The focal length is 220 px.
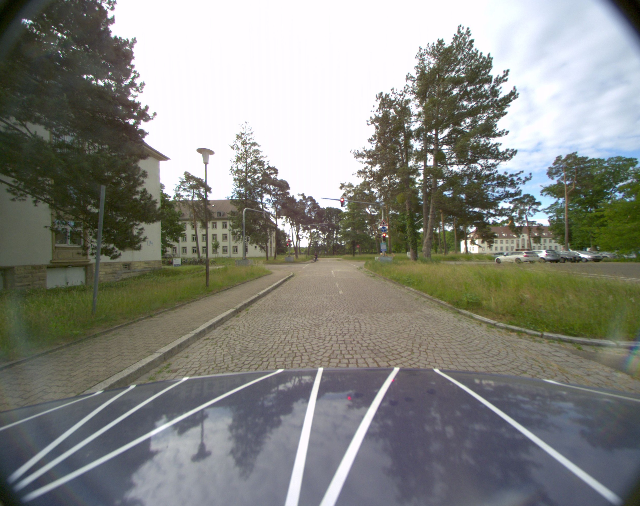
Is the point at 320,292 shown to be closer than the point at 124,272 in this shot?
Yes

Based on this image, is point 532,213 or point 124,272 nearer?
point 124,272

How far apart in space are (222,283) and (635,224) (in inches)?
1419

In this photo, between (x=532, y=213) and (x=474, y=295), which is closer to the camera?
(x=474, y=295)

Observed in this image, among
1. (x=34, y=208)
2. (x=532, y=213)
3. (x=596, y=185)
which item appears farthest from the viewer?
(x=532, y=213)

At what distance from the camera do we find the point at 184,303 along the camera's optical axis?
6.96 metres

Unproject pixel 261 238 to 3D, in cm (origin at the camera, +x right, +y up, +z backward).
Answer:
(-929, 259, -3495)

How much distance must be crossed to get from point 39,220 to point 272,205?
91.0ft

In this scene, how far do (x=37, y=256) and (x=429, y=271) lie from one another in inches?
871

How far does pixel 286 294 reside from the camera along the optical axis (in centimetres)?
971

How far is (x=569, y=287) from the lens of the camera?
6149mm

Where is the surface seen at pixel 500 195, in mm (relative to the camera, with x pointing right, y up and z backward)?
(15570, 5237, -19545)

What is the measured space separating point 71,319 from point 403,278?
39.5 ft

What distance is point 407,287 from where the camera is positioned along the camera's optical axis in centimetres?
1039

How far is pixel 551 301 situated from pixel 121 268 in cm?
2643

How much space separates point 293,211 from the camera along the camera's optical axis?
43.6 m

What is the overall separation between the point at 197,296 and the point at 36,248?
46.9 feet

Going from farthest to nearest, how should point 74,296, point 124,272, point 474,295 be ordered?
point 124,272 > point 74,296 > point 474,295

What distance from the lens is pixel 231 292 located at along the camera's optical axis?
377 inches

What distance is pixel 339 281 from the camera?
12.9 metres

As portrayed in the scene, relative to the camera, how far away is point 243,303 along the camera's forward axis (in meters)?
7.60

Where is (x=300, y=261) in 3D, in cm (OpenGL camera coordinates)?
(-385, -111, -4181)

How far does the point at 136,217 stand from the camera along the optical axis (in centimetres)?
874
